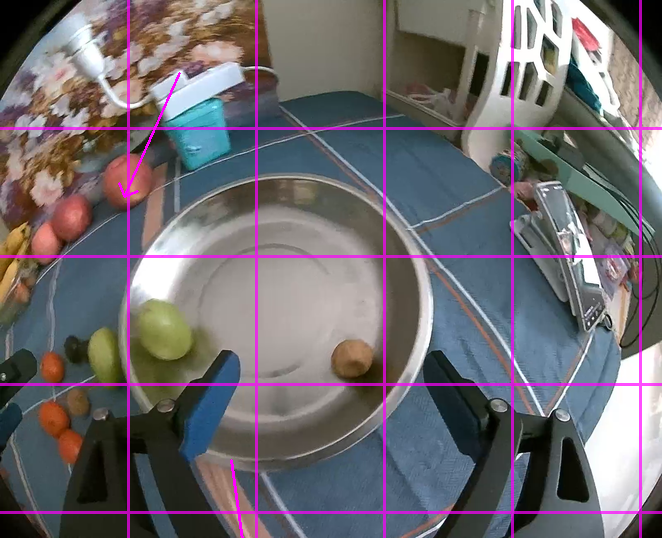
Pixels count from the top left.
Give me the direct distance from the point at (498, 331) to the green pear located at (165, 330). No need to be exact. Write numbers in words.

Twenty-four centimetres.

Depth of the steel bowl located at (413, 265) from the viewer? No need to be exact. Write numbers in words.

Sixteen centimetres.

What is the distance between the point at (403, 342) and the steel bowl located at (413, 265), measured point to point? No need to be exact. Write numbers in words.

Five centimetres.

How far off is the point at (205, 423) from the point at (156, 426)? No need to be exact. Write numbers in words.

Two centimetres.

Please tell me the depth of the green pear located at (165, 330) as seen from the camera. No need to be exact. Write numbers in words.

Thirteen centimetres.

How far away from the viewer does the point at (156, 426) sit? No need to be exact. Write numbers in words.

Six centimetres.

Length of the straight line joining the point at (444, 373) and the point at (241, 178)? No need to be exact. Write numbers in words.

Twenty-eight centimetres.

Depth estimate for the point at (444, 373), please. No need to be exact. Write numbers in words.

Nine centimetres.

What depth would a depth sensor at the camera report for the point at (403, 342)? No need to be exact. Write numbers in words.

Fifteen centimetres.

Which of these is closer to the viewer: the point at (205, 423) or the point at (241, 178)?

The point at (205, 423).

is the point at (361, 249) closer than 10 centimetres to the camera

No.

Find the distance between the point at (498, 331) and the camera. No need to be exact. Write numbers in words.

Seventeen centimetres.

